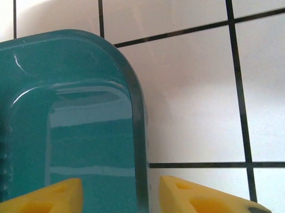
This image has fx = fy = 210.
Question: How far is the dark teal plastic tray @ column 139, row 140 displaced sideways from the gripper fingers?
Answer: That's 0.9 cm right.

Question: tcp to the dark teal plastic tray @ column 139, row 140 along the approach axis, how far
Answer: 1.2 cm.

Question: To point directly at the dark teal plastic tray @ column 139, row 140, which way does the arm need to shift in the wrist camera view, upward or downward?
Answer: Shift up.

